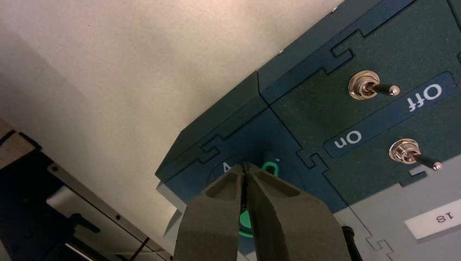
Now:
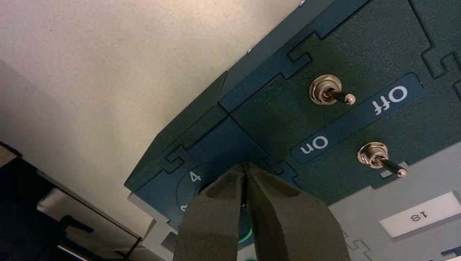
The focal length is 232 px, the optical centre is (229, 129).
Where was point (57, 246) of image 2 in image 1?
[65, 244]
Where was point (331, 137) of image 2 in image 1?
[365, 132]
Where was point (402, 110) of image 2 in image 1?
[435, 107]
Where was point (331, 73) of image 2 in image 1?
[371, 69]
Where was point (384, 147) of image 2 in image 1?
[415, 143]
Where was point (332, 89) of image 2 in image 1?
[373, 83]
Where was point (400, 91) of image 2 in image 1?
[435, 88]
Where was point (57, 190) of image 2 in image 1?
[66, 188]
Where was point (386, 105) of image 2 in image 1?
[420, 102]
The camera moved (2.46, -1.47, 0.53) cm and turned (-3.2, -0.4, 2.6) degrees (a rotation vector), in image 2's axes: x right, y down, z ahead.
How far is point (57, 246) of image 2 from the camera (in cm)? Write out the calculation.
Match in image 1: (65, 244)
Lens distortion: small
With the camera's turn undone = (65, 244) rotated by (3.2, 0.4, -2.6) degrees = (77, 235)
Disparity in x = 77 - 57 = 20 px
Pixels from centre = 77 - 229 = -152 px
Depth = (focal length * move right - pixels from centre * move ahead) / disparity = (232 * 2.46 - (-152) * 0.53) / 20 = (570.72 - (-80.56)) / 20 = 651.28 / 20 = 32.6 cm
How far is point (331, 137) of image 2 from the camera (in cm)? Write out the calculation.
Match in image 1: (365, 132)
Lens distortion: small
With the camera's turn undone = (365, 132) rotated by (3.2, 0.4, -2.6) degrees = (367, 113)
Disparity in x = 367 - 331 = 36 px
Pixels from centre = 367 - 229 = 138 px
Depth = (focal length * move right - pixels from centre * move ahead) / disparity = (232 * 2.46 - 138 * 0.53) / 36 = (570.72 - 73.14) / 36 = 497.58 / 36 = 13.8 cm
